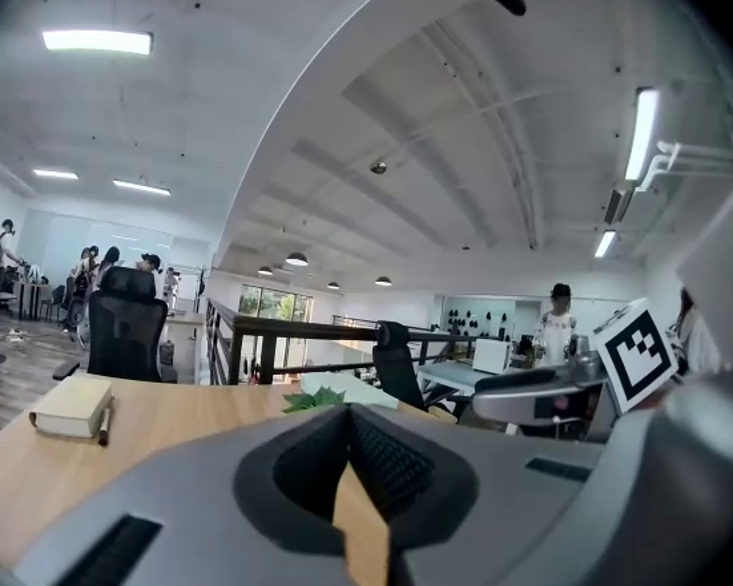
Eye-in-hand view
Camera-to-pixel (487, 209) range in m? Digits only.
3.78
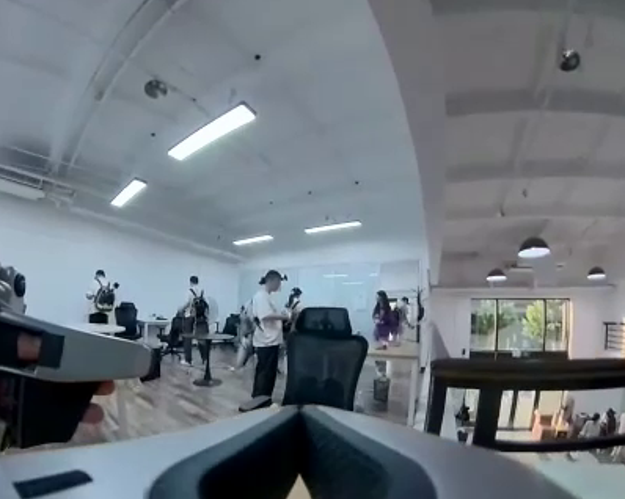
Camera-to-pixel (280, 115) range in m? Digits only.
3.06
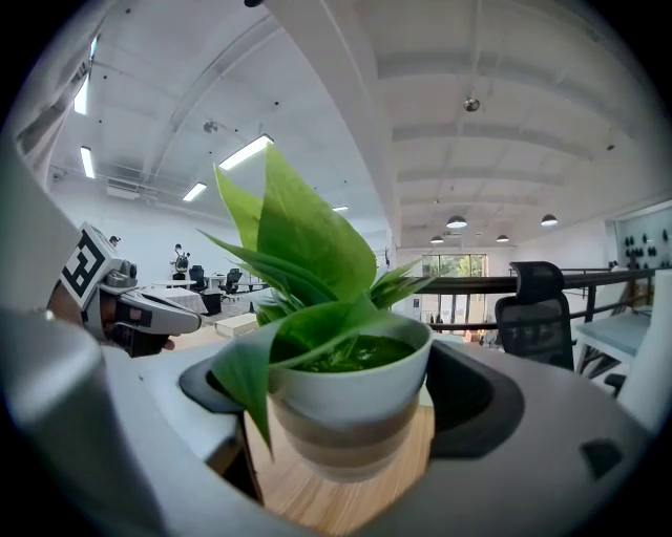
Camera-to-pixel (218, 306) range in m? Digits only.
2.96
